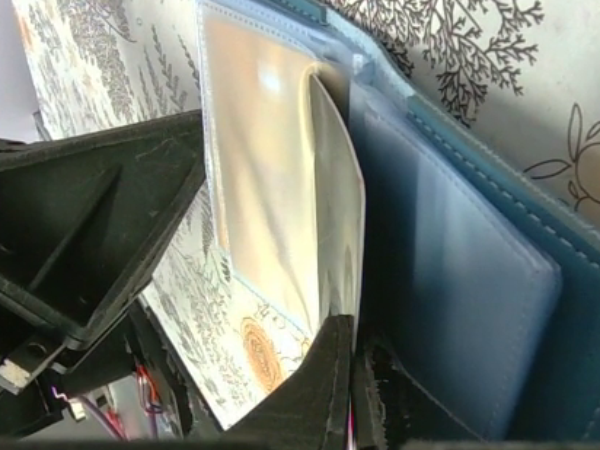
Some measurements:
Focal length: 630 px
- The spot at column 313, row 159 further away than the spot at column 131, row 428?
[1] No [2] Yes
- [1]
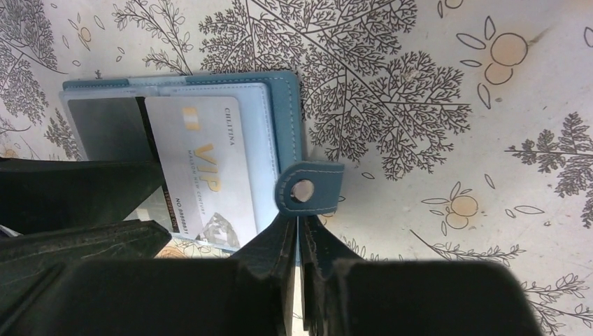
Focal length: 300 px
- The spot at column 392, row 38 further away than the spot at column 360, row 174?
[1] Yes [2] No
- [2]
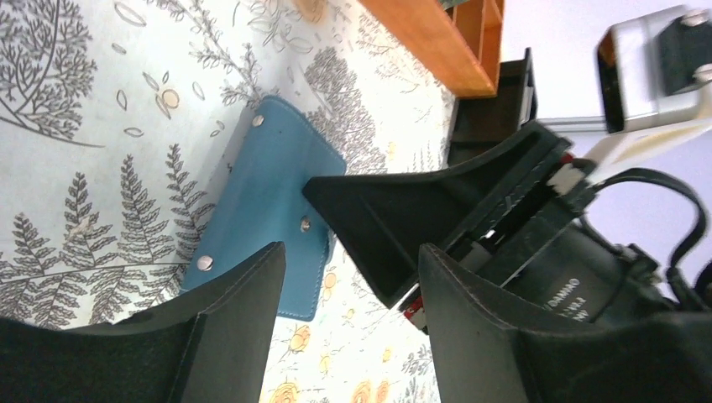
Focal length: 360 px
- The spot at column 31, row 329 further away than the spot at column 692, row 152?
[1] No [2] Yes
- [1]
